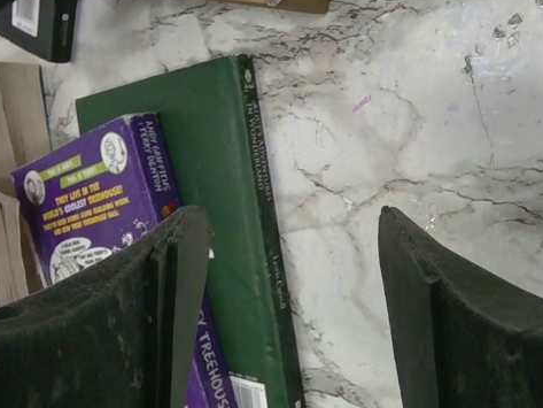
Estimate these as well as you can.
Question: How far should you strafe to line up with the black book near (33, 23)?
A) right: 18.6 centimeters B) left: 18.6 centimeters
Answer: B

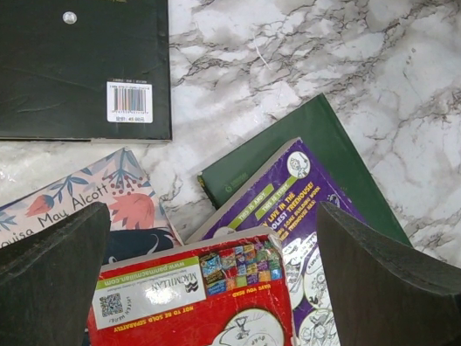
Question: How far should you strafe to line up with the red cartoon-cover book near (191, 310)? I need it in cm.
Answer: Left: 1.7 centimeters.

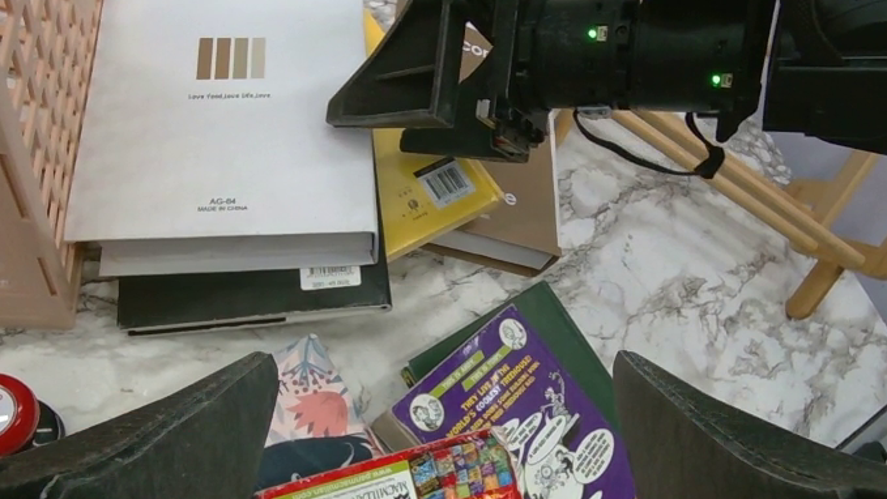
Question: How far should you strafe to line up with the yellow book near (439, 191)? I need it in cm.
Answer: Left: 1.2 centimeters.

